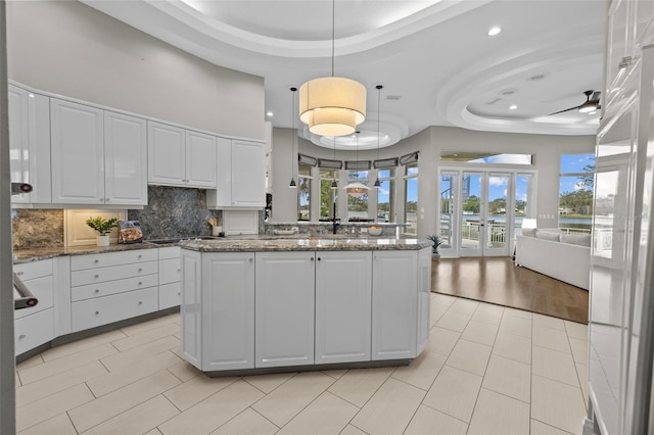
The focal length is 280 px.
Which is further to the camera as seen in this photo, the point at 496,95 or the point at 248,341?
the point at 496,95

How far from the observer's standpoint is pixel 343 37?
3984mm

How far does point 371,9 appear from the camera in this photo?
3.48m

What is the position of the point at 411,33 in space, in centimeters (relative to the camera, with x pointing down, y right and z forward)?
(-230, 105, 347)

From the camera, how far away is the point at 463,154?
300 inches

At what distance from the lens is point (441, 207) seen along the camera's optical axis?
761cm

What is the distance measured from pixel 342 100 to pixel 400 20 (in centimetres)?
187

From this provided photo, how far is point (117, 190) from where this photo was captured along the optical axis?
317 cm

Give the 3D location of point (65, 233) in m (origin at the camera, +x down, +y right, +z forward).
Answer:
(0.17, -2.88, 3.08)

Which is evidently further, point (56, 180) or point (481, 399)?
point (56, 180)

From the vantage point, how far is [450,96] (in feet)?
17.5

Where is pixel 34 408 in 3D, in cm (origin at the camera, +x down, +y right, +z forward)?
(125, -191, 182)

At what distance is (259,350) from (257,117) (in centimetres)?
377

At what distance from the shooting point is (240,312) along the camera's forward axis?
6.76ft

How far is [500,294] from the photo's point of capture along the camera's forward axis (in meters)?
4.32

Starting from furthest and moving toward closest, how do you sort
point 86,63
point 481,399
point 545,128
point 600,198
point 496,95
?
point 545,128 → point 496,95 → point 86,63 → point 481,399 → point 600,198

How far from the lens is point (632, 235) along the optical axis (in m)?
0.91

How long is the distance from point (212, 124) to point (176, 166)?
100cm

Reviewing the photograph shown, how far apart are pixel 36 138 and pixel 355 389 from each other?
11.7 ft

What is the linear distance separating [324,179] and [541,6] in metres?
7.41

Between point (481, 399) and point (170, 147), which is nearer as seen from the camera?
point (481, 399)

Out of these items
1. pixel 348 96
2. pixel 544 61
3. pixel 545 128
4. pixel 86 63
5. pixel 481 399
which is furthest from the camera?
pixel 545 128

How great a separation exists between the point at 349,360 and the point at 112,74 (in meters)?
4.12
